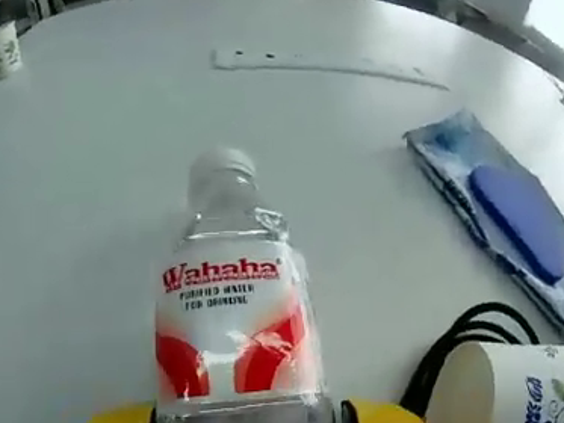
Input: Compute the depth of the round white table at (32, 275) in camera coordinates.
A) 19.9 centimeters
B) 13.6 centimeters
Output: B
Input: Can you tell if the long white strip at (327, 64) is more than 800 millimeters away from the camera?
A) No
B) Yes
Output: A
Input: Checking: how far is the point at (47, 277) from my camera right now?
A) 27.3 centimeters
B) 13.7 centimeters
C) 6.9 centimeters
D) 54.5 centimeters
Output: B
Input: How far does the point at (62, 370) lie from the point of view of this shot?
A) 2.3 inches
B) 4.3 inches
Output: B
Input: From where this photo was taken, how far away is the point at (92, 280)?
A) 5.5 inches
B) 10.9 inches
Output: A
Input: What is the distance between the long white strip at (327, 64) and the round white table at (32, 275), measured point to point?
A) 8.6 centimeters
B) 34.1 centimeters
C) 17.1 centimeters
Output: B
